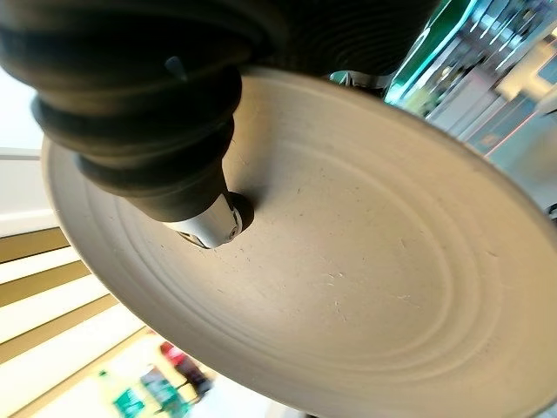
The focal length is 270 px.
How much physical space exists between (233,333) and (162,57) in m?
0.189

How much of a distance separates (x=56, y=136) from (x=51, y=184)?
0.311 feet

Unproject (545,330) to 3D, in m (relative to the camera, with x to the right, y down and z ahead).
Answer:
(0.081, 0.031, 0.078)

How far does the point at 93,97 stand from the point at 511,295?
0.368 ft

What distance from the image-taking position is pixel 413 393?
14.0 cm

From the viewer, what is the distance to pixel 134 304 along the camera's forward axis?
19.1 cm

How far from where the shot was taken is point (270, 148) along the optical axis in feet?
0.287

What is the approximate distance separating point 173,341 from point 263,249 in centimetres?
13.1

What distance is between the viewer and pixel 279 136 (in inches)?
3.24

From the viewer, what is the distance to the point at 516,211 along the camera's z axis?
0.065m

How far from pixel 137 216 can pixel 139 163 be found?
3.67 inches

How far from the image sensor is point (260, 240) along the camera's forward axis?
0.127 m

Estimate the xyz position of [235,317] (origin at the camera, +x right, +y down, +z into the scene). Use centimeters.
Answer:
(-2.0, 6.6, 18.8)

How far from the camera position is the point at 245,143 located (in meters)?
0.091

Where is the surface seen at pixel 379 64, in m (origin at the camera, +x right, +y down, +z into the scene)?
(0.033, -0.046, 0.081)

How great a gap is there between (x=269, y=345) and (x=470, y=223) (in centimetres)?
15.9

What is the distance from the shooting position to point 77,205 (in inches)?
5.43

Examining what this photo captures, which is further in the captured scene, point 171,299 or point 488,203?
point 171,299

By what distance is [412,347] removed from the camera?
12.5 centimetres

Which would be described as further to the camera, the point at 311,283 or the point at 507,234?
the point at 311,283

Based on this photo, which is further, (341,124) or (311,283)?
(311,283)

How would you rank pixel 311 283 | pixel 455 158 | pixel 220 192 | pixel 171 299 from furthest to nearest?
1. pixel 171 299
2. pixel 311 283
3. pixel 220 192
4. pixel 455 158

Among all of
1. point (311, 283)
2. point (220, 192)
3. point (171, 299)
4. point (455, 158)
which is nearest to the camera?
point (455, 158)
